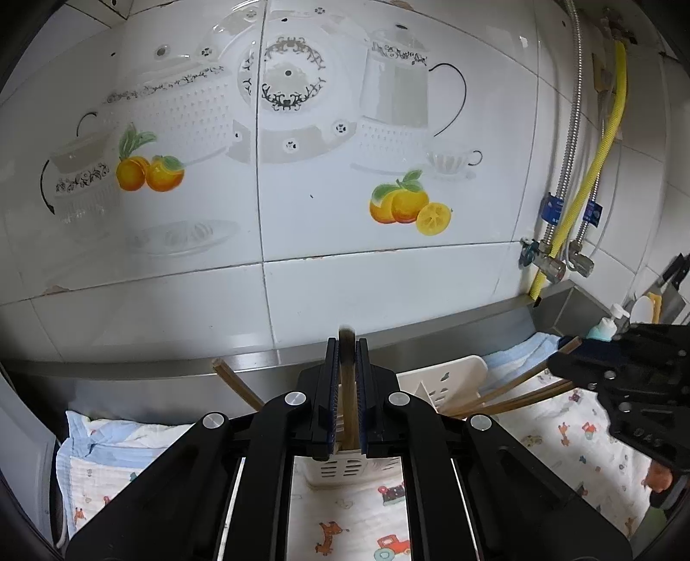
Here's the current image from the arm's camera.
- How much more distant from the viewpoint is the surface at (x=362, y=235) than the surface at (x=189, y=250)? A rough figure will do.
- 5cm more distance.
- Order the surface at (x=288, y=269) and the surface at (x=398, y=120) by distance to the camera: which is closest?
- The closer one is the surface at (x=398, y=120).
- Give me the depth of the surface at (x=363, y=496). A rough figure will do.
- 23cm or so.
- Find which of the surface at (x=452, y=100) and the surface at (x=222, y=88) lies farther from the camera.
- The surface at (x=452, y=100) is the farther one.
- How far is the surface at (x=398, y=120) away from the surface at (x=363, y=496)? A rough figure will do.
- Approximately 40cm.
